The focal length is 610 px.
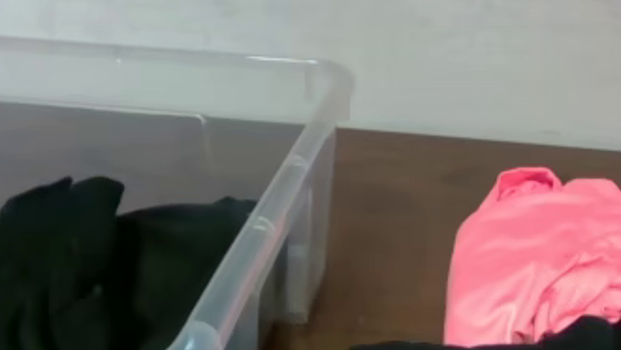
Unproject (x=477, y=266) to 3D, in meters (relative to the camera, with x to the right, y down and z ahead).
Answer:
(0.099, 0.054, 0.351)

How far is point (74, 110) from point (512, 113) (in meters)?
0.391

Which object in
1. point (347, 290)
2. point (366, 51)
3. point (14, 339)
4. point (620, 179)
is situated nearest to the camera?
point (14, 339)

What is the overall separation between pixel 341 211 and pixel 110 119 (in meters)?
0.178

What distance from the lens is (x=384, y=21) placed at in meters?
0.585

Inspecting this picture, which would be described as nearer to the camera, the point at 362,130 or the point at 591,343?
the point at 591,343

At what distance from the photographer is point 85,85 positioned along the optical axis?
414 millimetres

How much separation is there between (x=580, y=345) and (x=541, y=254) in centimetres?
7.4

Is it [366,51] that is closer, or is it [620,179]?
[620,179]

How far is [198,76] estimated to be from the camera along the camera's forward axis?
394 mm

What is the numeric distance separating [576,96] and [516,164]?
9.7 centimetres

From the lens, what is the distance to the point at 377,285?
0.398 meters

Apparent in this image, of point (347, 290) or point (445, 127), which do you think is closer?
point (347, 290)

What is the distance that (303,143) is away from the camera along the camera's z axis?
280 mm

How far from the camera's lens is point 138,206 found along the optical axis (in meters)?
0.436

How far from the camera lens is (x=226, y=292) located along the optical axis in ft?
0.596

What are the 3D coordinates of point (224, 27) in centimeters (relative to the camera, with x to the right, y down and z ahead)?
(-8.0, -14.3, 62.5)

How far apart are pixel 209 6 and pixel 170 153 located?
25.0 centimetres

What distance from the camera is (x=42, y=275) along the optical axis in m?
0.271

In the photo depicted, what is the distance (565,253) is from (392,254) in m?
0.133

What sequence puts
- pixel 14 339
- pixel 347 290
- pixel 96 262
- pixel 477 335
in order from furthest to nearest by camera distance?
1. pixel 347 290
2. pixel 477 335
3. pixel 96 262
4. pixel 14 339

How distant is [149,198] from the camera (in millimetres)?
433

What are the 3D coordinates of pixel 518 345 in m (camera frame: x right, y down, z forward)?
(0.101, 0.083, 0.282)
